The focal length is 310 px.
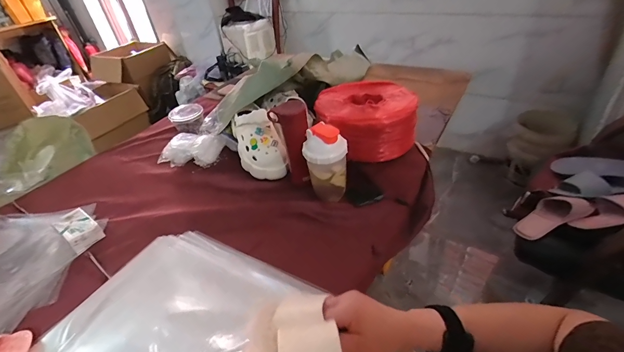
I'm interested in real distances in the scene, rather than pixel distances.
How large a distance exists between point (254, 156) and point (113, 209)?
16.34 inches

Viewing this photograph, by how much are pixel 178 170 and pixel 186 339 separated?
0.57m

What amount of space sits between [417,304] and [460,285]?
22.9 cm

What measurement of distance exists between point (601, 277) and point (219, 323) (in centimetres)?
96.4

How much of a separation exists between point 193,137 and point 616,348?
1034mm

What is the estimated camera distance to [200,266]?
636mm

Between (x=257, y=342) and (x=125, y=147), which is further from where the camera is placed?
(x=125, y=147)

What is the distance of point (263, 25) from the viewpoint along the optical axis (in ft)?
7.47

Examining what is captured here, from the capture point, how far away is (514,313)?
41.4cm

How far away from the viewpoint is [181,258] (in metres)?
0.66

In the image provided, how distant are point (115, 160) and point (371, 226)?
89.4cm

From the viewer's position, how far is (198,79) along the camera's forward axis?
2.67 meters

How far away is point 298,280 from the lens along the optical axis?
57.8 centimetres

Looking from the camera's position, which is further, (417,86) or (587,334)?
(417,86)

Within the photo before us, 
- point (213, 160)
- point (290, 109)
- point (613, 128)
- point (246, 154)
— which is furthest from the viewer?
point (613, 128)

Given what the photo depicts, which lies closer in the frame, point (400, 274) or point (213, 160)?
point (213, 160)

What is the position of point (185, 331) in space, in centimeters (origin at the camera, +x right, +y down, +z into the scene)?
(-21.5, 26.5, 53.1)

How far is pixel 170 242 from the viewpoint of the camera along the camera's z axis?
0.69 meters

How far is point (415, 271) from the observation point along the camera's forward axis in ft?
4.66

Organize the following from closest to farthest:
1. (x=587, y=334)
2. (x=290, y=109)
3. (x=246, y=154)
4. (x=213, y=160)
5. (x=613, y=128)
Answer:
(x=587, y=334) < (x=290, y=109) < (x=246, y=154) < (x=213, y=160) < (x=613, y=128)

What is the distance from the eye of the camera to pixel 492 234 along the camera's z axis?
1647 mm

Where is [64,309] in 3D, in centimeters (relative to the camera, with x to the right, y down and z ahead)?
(-47.7, 25.6, 60.2)

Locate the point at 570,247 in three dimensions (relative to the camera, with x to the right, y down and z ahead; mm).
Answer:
(719, 199, 870)
